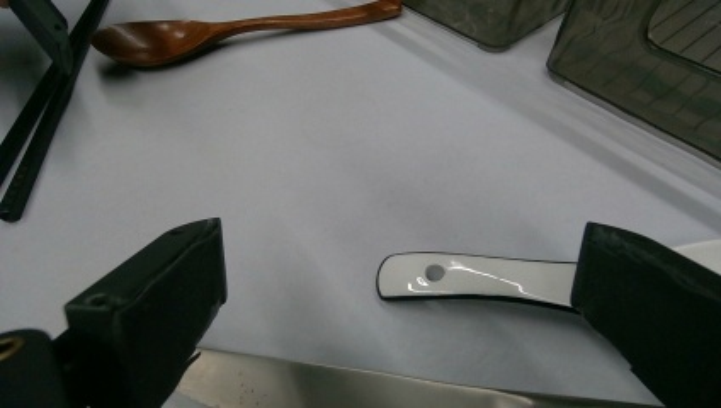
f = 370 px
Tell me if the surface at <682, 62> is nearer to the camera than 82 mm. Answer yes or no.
no
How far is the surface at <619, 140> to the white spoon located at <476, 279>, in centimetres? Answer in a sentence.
distance from the surface at <619, 140> to the white spoon located at <476, 279> is roughly 10.0 cm
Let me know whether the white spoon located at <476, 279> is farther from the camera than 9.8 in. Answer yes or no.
no
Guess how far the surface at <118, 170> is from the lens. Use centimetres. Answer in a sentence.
The z-distance from the camera to the surface at <118, 170> is 17.3 cm.
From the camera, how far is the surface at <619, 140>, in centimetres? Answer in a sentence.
The z-distance from the camera to the surface at <619, 140> is 15.8 cm.
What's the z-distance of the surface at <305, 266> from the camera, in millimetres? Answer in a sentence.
The surface at <305, 266> is at a depth of 135 mm.
